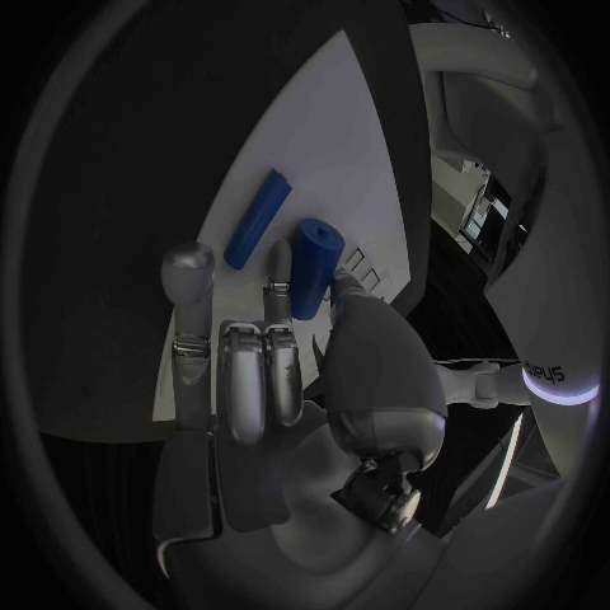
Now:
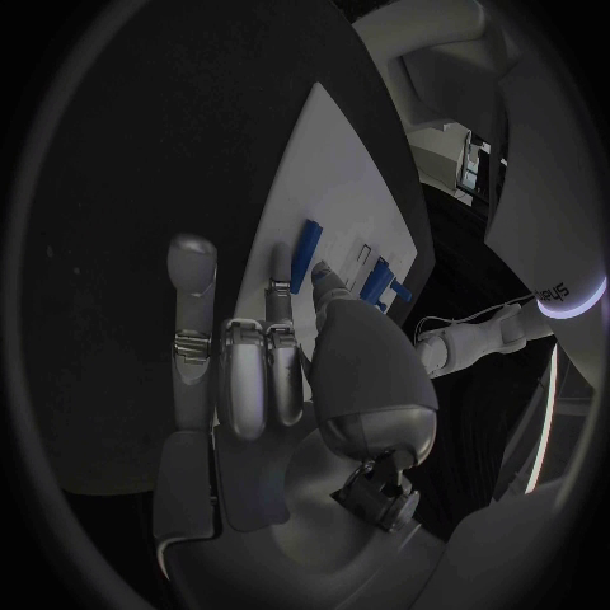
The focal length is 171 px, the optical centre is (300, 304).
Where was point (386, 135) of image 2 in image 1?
[410, 136]
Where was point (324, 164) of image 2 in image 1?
[329, 131]
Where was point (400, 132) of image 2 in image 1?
[425, 142]
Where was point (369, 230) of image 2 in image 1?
[366, 235]
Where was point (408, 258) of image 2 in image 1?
[400, 281]
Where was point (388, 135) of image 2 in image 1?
[411, 136]
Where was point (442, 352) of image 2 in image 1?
hidden
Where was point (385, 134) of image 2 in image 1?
[409, 133]
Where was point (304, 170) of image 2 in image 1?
[300, 127]
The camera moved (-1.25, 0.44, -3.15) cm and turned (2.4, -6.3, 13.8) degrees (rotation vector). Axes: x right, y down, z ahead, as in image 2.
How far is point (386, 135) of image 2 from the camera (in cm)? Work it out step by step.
Match in image 1: (410, 136)
Lens distortion: too large to triangulate
Depth by eye ≈ 13.5 cm
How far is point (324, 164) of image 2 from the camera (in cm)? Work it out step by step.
Match in image 1: (329, 131)
Lens distortion: too large to triangulate
Depth by eye ≈ 11.6 cm
